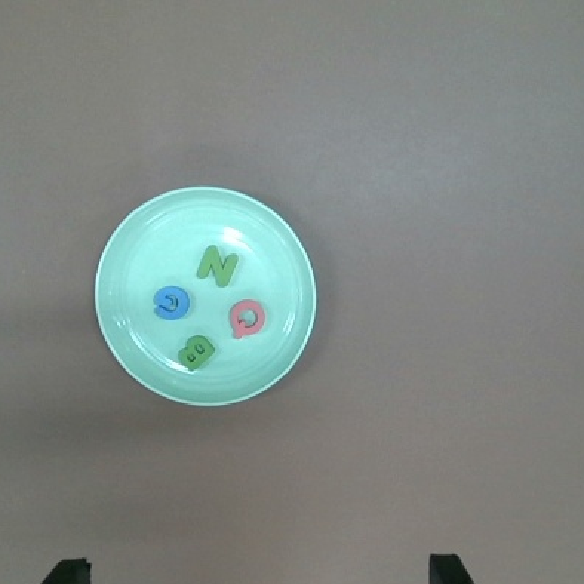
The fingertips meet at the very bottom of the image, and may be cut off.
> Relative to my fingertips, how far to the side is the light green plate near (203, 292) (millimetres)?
74 mm left
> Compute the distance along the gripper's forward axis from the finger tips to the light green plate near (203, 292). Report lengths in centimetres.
approx. 38.5 cm
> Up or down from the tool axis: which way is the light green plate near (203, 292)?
up
